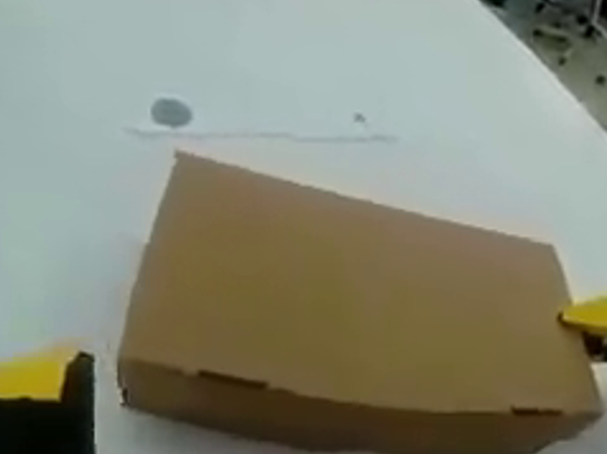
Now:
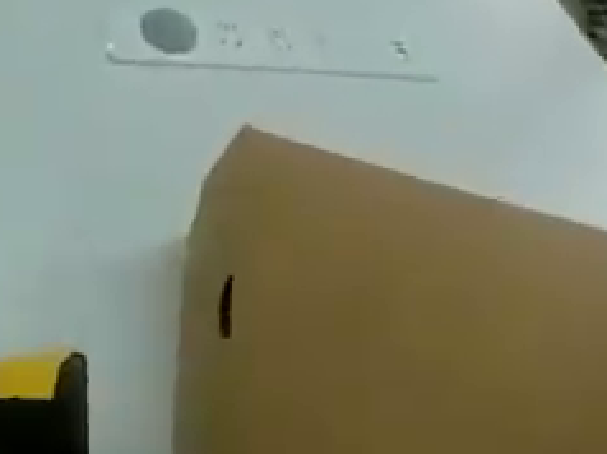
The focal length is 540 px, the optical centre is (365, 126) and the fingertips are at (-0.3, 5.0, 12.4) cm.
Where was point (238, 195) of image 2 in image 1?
[175, 212]
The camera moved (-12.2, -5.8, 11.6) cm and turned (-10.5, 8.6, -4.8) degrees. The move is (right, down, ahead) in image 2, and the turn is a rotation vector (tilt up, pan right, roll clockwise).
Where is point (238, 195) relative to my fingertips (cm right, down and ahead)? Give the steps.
In image 1: (175, 212)
Lens distortion: too large to triangulate
Estimated depth ≈ 18.2 cm
Right of the camera = (x − centre x) × depth ÷ focal length = (238 − 365) × 18.2 ÷ 540 = -4.3 cm
Down from the camera = (y − centre y) × depth ÷ focal length = (195 − 126) × 18.2 ÷ 540 = 2.3 cm
Offset = (right, down, depth) − fingertips = (-4.3, 2.3, 18.2) − (-0.3, 5.0, 12.4) = (-4.0, -2.7, 5.8) cm
Between the fingers? no
